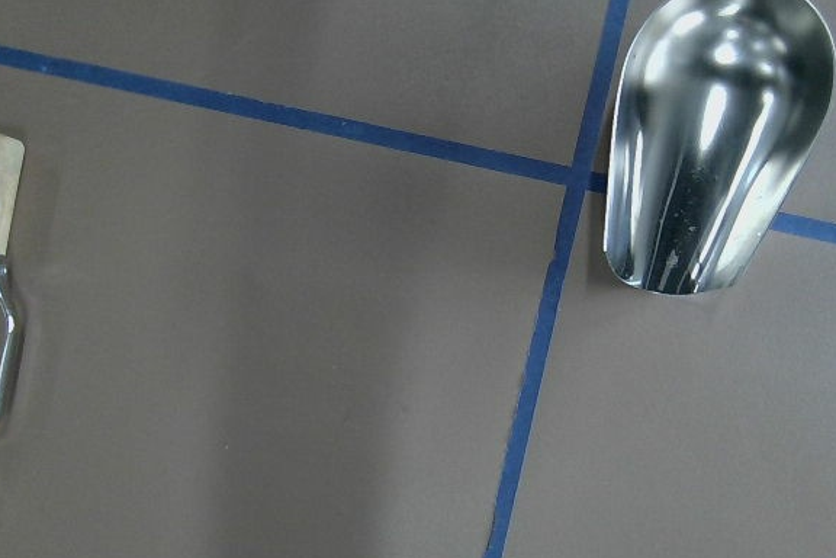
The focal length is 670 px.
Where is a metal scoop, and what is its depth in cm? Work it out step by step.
Location: (719, 134)
Endpoints: (614, 112), (806, 157)
Span in pixels = √((806 − 614)² + (157 − 112)²) = 197 px
Actual span ≈ 9.3 cm
Distance = focal length × actual span ÷ span in pixels = 670 × 9.3 ÷ 197 = 31.6 cm
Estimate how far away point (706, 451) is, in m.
0.357
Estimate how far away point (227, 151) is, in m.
0.355
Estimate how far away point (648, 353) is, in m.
0.355
